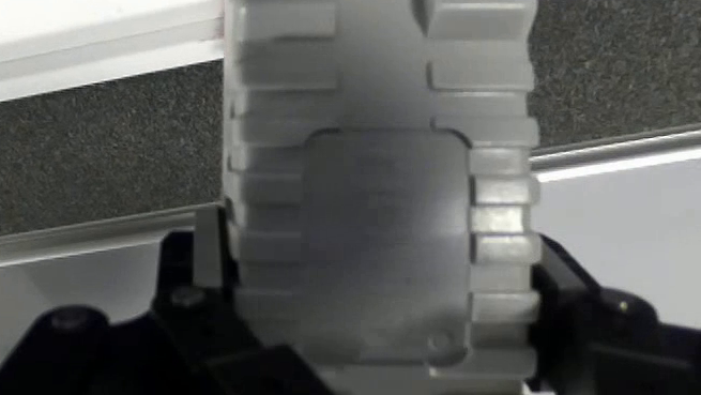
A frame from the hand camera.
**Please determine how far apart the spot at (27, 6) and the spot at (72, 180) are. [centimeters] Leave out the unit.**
107.7

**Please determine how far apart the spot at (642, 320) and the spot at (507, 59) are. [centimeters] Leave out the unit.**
4.8

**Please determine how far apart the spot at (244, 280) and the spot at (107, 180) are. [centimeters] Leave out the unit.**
159.3

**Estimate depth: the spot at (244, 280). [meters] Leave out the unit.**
0.133

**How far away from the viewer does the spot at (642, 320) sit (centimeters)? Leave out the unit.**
13.4

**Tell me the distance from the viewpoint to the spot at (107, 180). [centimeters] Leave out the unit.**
164.2

